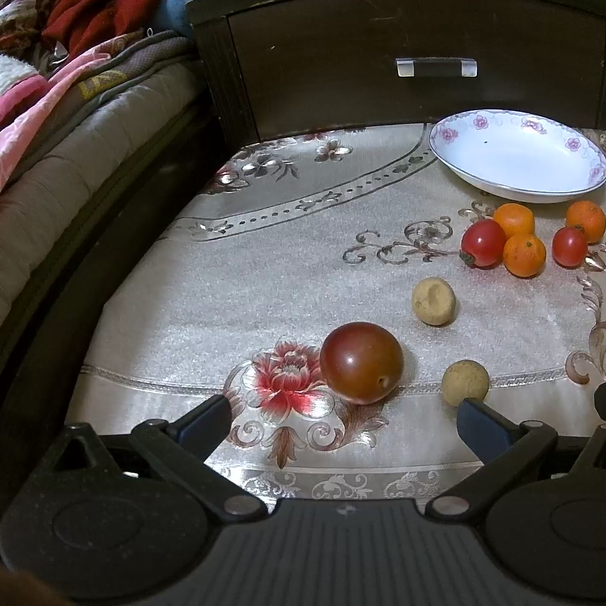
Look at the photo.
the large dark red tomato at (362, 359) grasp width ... 42 millimeters
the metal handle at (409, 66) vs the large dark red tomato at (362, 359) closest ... The large dark red tomato
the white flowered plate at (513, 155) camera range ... 318 millimeters
